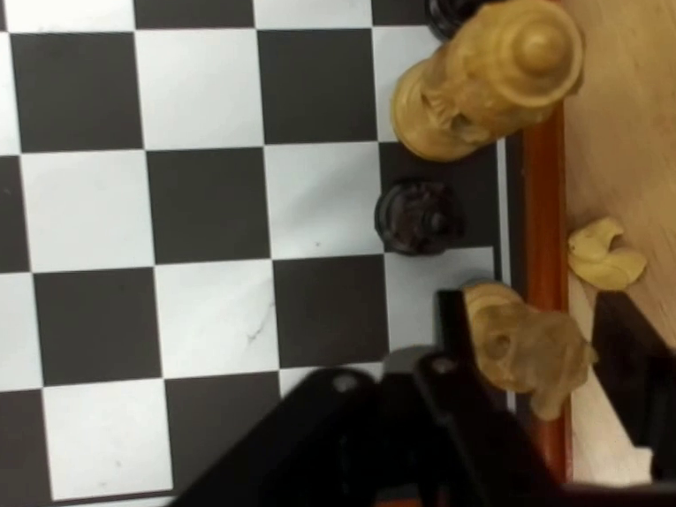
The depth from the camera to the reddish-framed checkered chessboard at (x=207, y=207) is 0.231 m.
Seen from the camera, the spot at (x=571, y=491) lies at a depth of 0.083 m.
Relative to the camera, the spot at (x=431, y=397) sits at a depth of 0.113 m.
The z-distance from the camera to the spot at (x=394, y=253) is 0.232 m.
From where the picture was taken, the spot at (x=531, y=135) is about 0.236 m away.
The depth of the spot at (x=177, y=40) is 0.227 m.
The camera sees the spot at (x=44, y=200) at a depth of 0.231 m.
